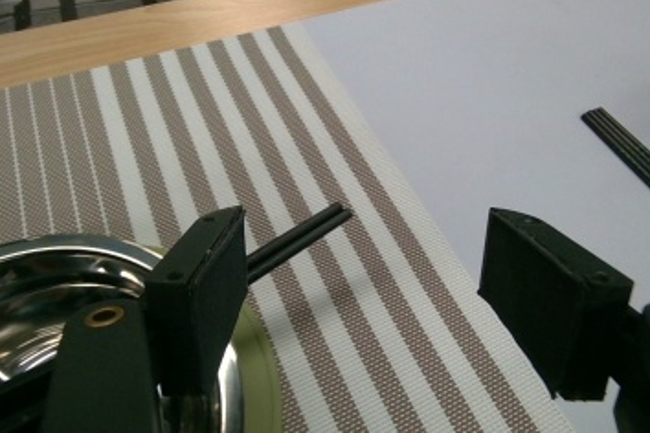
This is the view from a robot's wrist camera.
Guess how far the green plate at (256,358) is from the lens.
Approx. 176 millimeters

